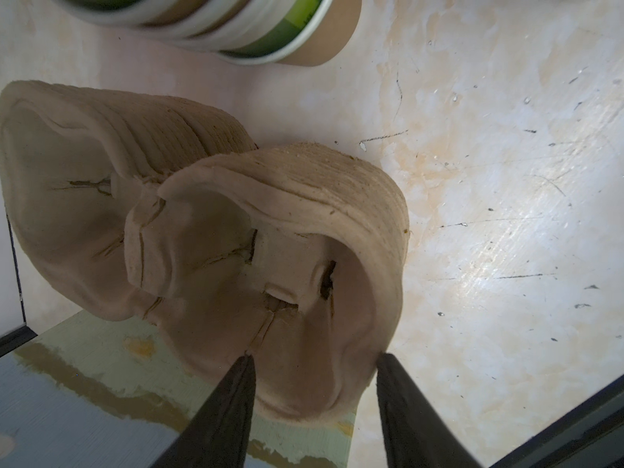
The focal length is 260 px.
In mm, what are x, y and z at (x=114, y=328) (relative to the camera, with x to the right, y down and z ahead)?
(-143, 64, 191)

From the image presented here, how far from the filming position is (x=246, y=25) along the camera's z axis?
0.272 feet

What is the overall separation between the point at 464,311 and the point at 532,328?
4.7 centimetres

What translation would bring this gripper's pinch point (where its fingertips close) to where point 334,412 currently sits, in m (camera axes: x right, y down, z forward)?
(0.009, 0.022, 0.015)

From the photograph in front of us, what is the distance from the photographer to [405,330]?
0.779 feet

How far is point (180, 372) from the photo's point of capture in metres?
0.18

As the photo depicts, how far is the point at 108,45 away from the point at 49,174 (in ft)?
0.58

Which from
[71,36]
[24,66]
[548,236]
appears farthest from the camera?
[24,66]

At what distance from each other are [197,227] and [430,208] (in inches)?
6.38

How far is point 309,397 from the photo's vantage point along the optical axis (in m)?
0.12

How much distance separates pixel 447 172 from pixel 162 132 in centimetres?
17.8

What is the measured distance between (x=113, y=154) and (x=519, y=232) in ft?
0.79

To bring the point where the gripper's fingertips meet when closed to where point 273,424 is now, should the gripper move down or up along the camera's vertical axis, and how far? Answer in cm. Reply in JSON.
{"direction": "down", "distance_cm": 6.3}

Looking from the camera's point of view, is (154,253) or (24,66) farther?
(24,66)

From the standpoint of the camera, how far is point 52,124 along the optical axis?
0.12 metres

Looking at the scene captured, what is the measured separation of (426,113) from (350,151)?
57mm

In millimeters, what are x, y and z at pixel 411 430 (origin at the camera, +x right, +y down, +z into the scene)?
(24, 45, 65)

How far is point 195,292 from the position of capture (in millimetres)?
131

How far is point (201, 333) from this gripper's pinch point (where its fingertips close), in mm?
68

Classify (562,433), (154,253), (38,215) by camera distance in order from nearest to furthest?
(154,253) < (38,215) < (562,433)

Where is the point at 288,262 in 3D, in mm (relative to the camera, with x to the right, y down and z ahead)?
(-13, 14, 140)

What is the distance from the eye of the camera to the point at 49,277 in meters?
0.15

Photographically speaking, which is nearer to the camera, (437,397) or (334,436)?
(334,436)

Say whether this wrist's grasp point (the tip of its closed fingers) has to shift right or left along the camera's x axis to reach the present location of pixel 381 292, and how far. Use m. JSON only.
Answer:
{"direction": "right", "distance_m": 0.023}

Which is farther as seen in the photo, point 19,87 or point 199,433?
point 19,87

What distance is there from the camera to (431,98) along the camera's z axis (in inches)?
6.81

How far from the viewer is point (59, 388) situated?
6.04 inches
